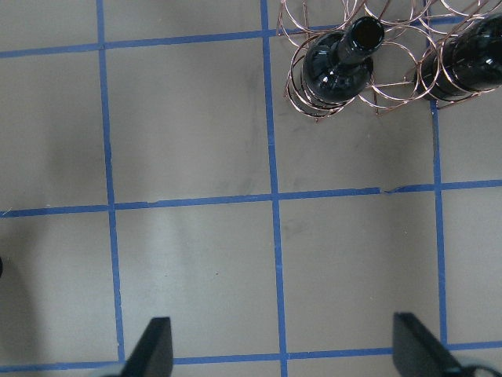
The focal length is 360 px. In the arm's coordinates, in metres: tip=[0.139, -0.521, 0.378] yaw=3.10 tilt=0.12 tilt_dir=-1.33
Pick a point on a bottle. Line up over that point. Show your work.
Bottle: pixel (337, 70)
Spot straight below the gripper: (271, 234)
Offset right in the picture ≈ 0.065 m
Offset up in the picture ≈ 0.176 m
Picture right, in the arm's axes = (cos(yaw), sin(yaw)) = (cos(3.10), sin(3.10)) = (-0.999, 0.042)
Picture up, in the arm's axes = (-sin(yaw), cos(yaw)) = (-0.042, -0.999)
Move = offset right · picture right + offset up · picture up = 0.065 · (-0.999, 0.042) + 0.176 · (-0.042, -0.999) = (-0.072, -0.173) m
New position = tip + move = (0.139, -0.521) + (-0.072, -0.173) = (0.067, -0.694) m
Distance to move = √((-0.072)² + (-0.173)²) = 0.187 m
Lined up before the move (within 0.02 m)? 0.187 ≥ 0.02, so no
